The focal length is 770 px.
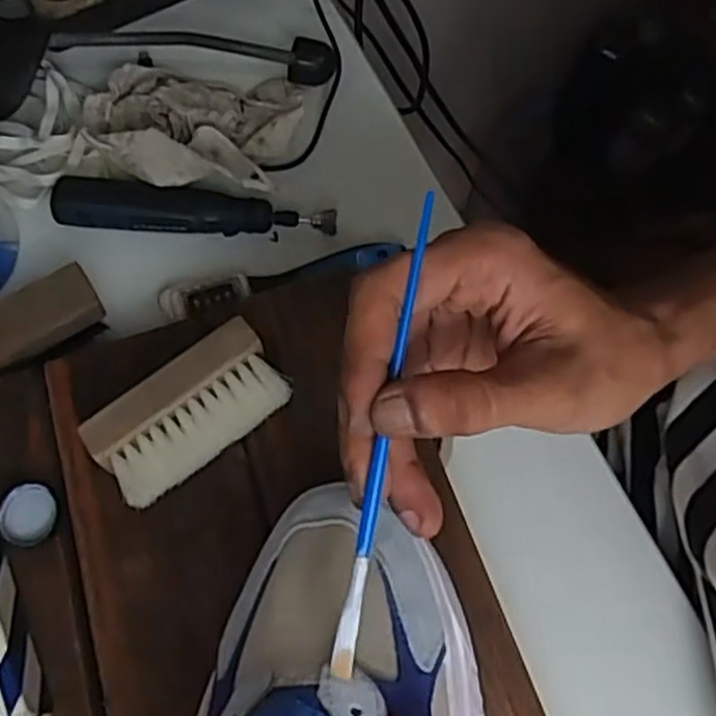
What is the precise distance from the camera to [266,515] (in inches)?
14.73

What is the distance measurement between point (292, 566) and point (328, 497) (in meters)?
0.034

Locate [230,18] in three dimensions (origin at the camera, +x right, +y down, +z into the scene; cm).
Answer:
(-9.2, -24.8, 53.1)

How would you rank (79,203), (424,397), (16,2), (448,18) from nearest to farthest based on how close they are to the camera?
(424,397) < (79,203) < (16,2) < (448,18)

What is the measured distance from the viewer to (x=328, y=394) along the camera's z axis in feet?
1.281

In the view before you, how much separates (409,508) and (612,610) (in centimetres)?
21.0

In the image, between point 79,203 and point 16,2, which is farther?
point 16,2

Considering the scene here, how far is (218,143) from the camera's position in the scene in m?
0.465

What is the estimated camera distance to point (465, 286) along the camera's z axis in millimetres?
263

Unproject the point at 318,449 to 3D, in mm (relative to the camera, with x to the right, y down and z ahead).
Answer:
(-20, 44, 385)

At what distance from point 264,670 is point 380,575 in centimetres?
5.4

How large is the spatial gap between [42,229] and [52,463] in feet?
0.536

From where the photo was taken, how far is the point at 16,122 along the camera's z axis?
0.474m

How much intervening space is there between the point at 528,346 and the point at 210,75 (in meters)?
0.359

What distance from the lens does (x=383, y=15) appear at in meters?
0.646

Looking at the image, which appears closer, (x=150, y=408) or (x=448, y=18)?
(x=150, y=408)

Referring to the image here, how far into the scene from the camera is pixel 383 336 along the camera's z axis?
0.839 feet

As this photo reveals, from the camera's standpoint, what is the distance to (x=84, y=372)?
1.290ft

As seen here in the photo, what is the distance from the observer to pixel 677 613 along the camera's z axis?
0.430 meters

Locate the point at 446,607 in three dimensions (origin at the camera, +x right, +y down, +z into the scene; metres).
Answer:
(0.034, 0.096, 0.317)

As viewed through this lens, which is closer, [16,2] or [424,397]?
[424,397]

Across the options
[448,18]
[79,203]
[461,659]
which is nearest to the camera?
[461,659]

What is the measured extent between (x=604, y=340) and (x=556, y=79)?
863 mm
